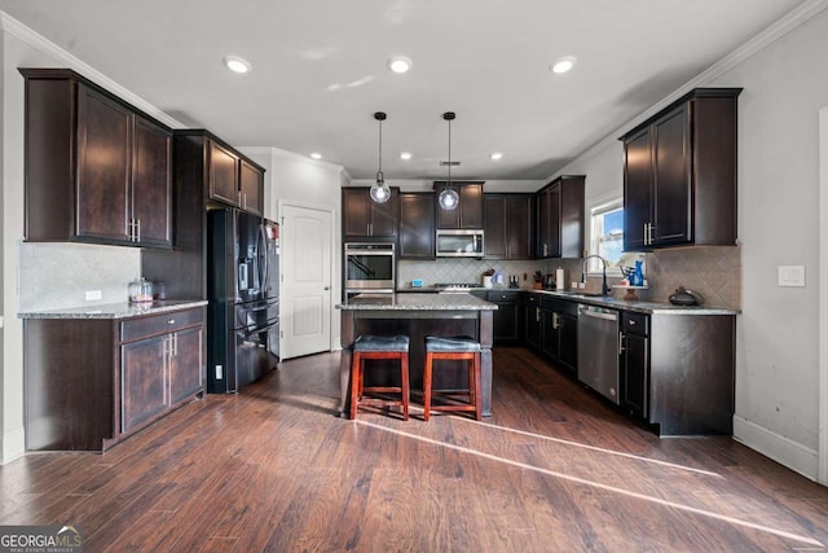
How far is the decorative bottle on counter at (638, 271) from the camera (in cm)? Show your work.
Edge pixels: (638, 259), (638, 286)
Actual span ≈ 25.6 cm
Span in pixels = 286 - 259 = 27 px
Focal length ≈ 370 px
Distance = focal length * actual span / span in pixels = 370 * 25.6 / 27 = 350.8 cm
